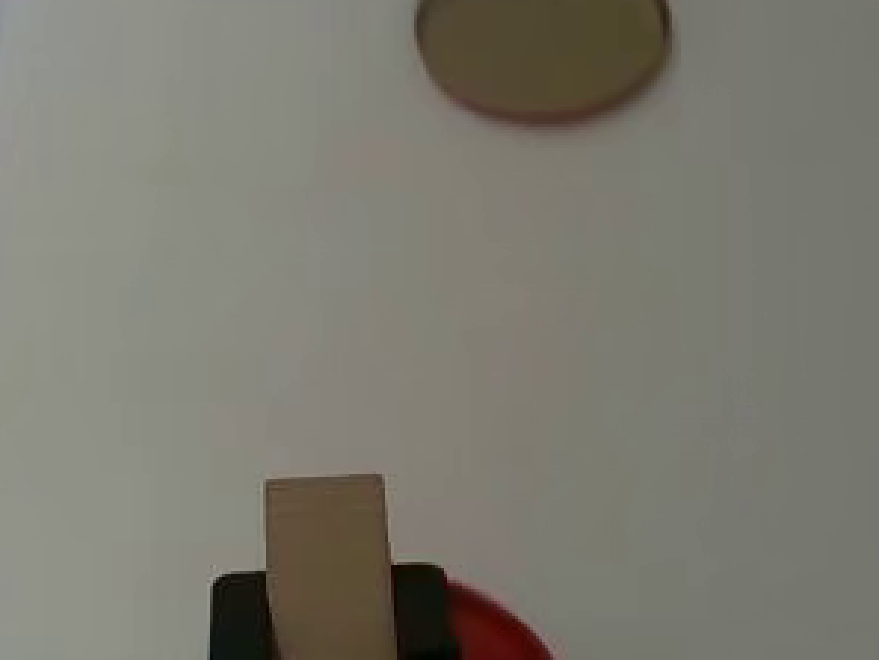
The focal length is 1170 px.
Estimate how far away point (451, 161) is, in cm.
28.8
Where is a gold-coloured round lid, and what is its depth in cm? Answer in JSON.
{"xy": [543, 31], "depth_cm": 30.3}
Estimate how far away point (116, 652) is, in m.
0.232
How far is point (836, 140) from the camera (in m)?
0.278
